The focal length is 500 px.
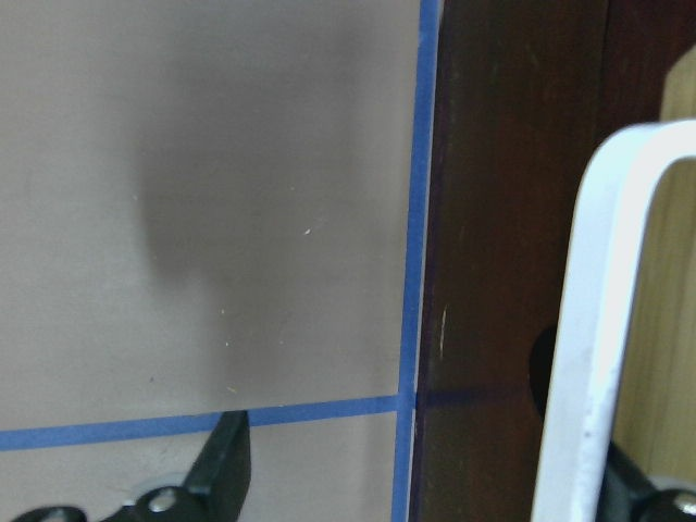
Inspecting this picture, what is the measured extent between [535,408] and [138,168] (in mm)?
198

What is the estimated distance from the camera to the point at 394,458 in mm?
290

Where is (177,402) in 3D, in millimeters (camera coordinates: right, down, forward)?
(-86, 69, 249)

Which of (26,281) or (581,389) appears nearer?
(581,389)

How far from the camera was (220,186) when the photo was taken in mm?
239

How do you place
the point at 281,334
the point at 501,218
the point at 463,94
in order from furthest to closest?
the point at 281,334 > the point at 463,94 > the point at 501,218

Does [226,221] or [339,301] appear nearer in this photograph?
[226,221]

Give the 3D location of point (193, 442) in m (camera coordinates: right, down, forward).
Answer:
(-0.080, 0.090, 0.254)

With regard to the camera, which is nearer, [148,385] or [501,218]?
[501,218]

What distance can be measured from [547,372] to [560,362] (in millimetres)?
68

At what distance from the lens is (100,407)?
23.9cm

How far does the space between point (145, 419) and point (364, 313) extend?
0.12m

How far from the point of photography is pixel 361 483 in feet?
0.94

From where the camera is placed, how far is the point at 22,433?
0.23 m

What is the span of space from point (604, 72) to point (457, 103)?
8.8 cm

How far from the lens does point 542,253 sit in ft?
0.63

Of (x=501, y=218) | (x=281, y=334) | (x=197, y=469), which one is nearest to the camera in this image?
(x=197, y=469)

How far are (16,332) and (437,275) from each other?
7.84 inches

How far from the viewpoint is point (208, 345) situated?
0.817 feet

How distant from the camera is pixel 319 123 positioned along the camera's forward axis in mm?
248

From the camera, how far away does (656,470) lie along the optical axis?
13.7 centimetres

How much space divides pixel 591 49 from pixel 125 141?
18.9cm

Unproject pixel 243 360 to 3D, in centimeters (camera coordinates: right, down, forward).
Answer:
(-5.5, 4.9, 25.5)
